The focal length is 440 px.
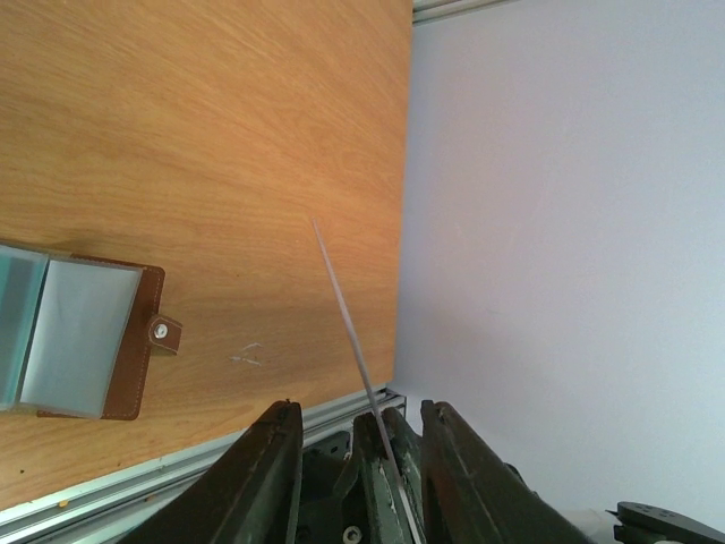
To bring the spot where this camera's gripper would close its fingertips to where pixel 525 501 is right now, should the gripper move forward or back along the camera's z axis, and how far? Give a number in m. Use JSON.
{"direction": "back", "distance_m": 0.038}

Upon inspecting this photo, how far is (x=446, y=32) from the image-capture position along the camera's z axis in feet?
2.69

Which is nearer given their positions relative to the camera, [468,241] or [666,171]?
[666,171]

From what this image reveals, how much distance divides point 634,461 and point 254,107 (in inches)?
27.19

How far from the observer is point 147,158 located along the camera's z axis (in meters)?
0.35

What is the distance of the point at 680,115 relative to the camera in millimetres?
633

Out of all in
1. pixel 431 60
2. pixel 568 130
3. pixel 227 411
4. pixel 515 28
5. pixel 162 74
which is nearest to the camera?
pixel 162 74

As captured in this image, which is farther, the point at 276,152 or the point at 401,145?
the point at 401,145

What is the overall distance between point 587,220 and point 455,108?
302 millimetres

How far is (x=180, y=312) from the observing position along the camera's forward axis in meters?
0.38

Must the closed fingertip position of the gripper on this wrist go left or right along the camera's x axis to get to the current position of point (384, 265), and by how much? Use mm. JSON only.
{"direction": "right", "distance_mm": 41}

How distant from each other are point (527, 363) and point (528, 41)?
1.770 feet

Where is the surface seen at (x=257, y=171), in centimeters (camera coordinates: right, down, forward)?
(-10.5, -10.1, 46.0)

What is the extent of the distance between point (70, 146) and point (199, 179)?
0.11m

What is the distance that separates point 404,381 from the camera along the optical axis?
805mm

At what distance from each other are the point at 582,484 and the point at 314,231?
1.800ft

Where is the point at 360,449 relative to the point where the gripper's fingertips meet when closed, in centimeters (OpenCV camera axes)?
(0.0, 1.4, 2.3)

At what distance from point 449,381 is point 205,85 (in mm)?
595

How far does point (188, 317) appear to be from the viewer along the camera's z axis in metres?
0.39

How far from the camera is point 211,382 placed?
0.41m

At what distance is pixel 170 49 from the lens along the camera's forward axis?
14.31 inches

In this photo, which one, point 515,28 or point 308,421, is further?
point 515,28

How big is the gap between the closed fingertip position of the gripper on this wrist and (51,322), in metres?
0.27

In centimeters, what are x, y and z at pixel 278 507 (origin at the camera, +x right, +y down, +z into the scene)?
(-1.5, 4.5, 8.3)

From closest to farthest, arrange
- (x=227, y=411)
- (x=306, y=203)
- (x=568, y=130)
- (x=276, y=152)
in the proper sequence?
(x=227, y=411) < (x=276, y=152) < (x=306, y=203) < (x=568, y=130)

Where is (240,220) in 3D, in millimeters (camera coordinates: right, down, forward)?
(-117, -48, 440)

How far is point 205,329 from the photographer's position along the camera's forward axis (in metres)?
0.40
